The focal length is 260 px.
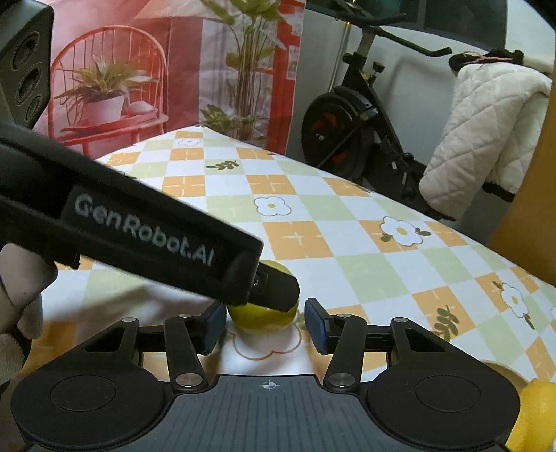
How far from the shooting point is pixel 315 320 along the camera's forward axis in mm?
111

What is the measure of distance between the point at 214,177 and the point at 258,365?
253 mm

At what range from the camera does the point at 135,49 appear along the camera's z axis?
0.562 m

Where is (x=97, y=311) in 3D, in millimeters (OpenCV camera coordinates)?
(-131, 52, 164)

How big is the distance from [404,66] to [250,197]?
1.240 metres

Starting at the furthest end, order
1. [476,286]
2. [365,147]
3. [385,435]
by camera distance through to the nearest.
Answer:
[365,147] > [476,286] > [385,435]

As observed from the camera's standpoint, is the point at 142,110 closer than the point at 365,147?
Yes

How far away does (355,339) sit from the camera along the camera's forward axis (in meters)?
0.078

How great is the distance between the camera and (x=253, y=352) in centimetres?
16.1

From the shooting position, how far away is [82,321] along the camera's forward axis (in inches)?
6.05

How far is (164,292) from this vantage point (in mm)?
188

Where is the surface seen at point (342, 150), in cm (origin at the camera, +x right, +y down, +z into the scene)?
(34.5, -42.6, 110.9)

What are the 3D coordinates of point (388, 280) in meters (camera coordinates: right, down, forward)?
(0.111, 0.035, 0.220)

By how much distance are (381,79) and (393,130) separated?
1.463 ft

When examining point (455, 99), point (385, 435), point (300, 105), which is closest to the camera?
point (385, 435)

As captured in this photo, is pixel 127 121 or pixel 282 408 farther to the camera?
pixel 127 121

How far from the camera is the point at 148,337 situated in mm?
82

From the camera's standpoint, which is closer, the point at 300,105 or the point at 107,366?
the point at 107,366

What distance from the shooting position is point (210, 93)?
79.3 cm

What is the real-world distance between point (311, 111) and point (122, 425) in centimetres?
140.2

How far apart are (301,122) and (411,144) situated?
624 millimetres

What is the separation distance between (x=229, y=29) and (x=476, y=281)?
0.960 meters

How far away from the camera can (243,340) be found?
166 mm
